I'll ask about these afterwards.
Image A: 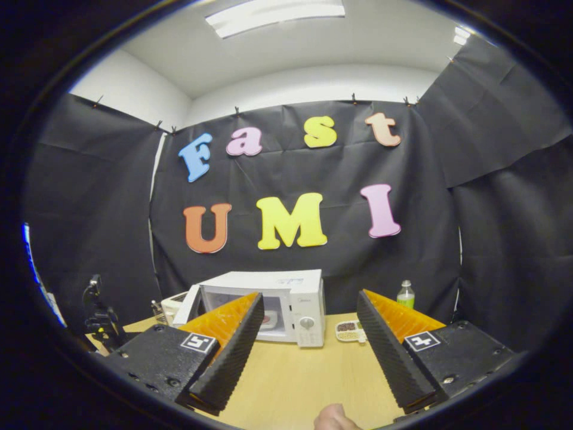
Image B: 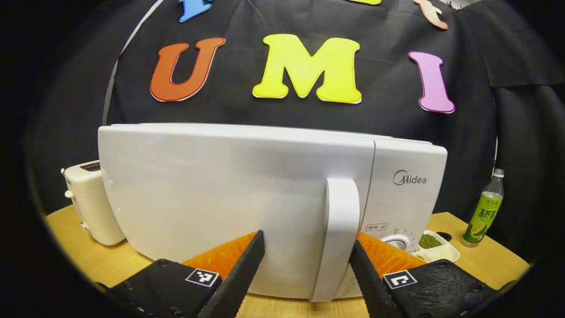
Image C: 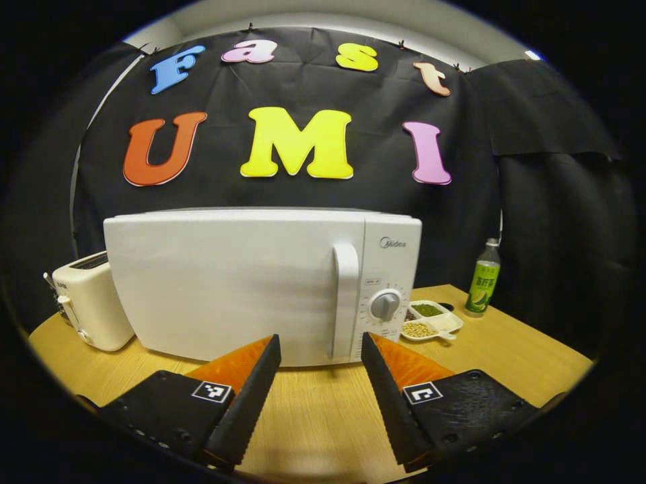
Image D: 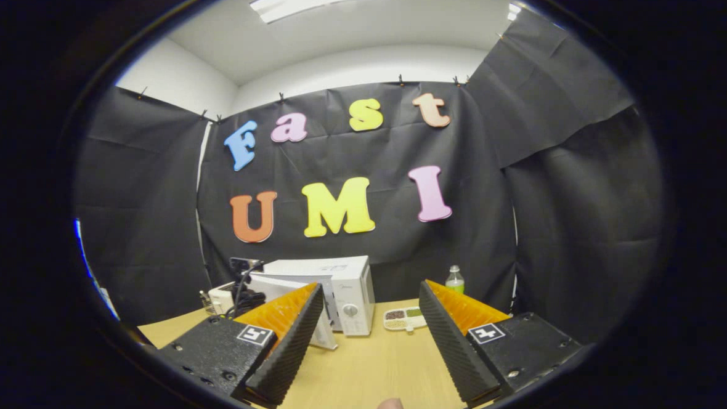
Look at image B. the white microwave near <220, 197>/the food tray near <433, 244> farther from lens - The food tray.
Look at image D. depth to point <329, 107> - 1.04 m.
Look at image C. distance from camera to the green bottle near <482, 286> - 0.38 m.
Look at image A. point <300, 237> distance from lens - 0.94 m.
